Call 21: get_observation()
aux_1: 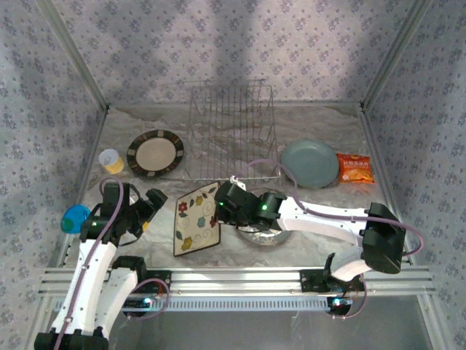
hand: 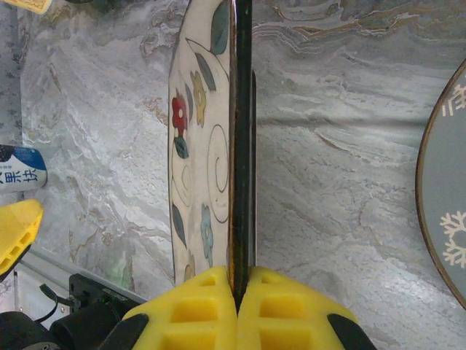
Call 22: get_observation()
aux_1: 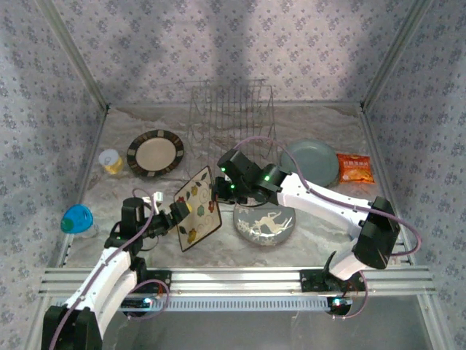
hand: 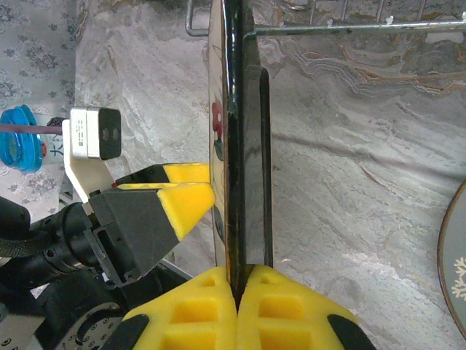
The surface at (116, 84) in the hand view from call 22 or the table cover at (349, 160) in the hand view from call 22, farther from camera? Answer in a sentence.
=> As for the surface at (116, 84) in the hand view from call 22 and the table cover at (349, 160) in the hand view from call 22, the farther away is the surface at (116, 84) in the hand view from call 22.
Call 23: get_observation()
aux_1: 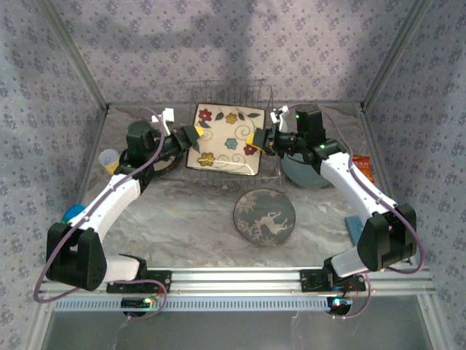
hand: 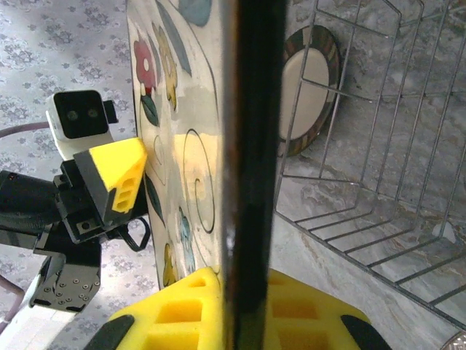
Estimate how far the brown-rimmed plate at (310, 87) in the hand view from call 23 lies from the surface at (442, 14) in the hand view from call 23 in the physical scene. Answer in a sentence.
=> The Euclidean distance from the surface at (442, 14) in the hand view from call 23 to the brown-rimmed plate at (310, 87) in the hand view from call 23 measures 20.6 cm.
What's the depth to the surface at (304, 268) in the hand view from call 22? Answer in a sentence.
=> The depth of the surface at (304, 268) in the hand view from call 22 is 27.6 cm.
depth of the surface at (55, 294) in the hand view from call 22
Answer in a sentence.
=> The range from the camera to the surface at (55, 294) in the hand view from call 22 is 30.4 cm.
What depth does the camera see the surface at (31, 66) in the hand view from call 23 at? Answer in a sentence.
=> Seen from the camera, the surface at (31, 66) in the hand view from call 23 lies at a depth of 58.3 cm.
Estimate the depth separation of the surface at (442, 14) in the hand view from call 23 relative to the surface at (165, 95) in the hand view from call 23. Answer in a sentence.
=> Subtracting the depth of the surface at (165, 95) in the hand view from call 23 from that of the surface at (442, 14) in the hand view from call 23 gives 16.2 cm.
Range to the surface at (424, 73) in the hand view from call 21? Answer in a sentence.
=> The estimated depth of the surface at (424, 73) in the hand view from call 21 from the camera is 16.7 cm.
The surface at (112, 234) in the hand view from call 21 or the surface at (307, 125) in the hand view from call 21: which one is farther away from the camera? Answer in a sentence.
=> Of the surface at (112, 234) in the hand view from call 21 and the surface at (307, 125) in the hand view from call 21, the more distant from the viewpoint is the surface at (112, 234) in the hand view from call 21.
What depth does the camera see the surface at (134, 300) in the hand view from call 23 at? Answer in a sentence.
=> The surface at (134, 300) in the hand view from call 23 has a depth from the camera of 76.7 cm.
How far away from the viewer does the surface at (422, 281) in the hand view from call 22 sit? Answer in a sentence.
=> Looking through the camera, the surface at (422, 281) in the hand view from call 22 is about 21.9 cm away.
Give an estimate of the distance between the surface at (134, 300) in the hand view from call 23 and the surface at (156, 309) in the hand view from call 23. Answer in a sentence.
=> The distance separating the surface at (134, 300) in the hand view from call 23 and the surface at (156, 309) in the hand view from call 23 is roughly 80.6 cm.
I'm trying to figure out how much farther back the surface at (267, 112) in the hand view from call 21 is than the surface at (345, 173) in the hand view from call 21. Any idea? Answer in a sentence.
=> Relative to the camera, the surface at (267, 112) in the hand view from call 21 is deeper than the surface at (345, 173) in the hand view from call 21 by 2.9 cm.
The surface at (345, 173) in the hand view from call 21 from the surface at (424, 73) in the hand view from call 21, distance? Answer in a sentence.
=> A string stretched from the surface at (345, 173) in the hand view from call 21 to the surface at (424, 73) in the hand view from call 21 would measure 7.5 cm.
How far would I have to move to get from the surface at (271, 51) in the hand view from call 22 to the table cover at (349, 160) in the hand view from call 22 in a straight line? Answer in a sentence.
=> The table cover at (349, 160) in the hand view from call 22 lies at a distance from the surface at (271, 51) in the hand view from call 22 of about 12.8 cm.
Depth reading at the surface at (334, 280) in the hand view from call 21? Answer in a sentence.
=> The distance between the lens and the surface at (334, 280) in the hand view from call 21 is 20.5 cm.
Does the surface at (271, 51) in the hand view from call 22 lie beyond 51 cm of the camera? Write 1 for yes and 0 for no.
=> 0
